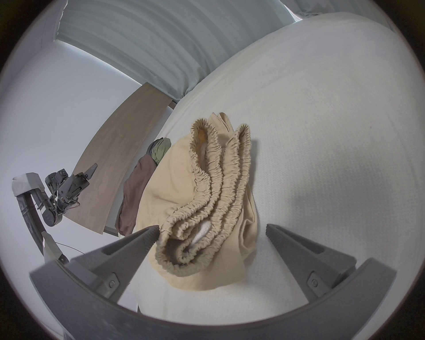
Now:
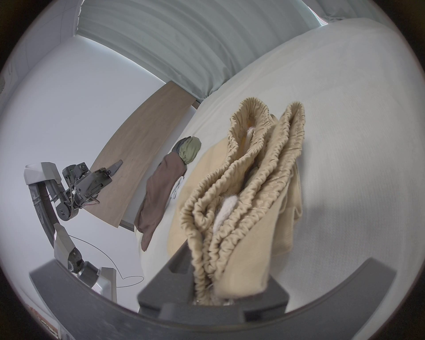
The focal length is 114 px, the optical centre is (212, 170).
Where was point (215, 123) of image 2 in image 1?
[183, 124]
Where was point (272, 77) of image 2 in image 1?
[234, 75]
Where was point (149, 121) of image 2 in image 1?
[125, 124]
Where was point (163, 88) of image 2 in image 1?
[139, 90]
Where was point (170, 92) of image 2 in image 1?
[146, 94]
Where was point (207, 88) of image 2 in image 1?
[183, 88]
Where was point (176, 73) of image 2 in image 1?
[152, 74]
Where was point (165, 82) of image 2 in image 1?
[141, 84]
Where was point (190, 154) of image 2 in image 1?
[160, 154]
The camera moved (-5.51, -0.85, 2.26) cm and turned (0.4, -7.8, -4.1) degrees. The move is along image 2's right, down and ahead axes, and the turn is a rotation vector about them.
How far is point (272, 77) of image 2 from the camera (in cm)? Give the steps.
Same point in image 1: (234, 75)
Lens distortion: too large to triangulate
Depth by eye ~ 28.4 cm
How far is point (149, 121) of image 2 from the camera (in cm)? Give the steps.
Same point in image 1: (125, 124)
Lens distortion: too large to triangulate
Depth by eye ~ 90.5 cm
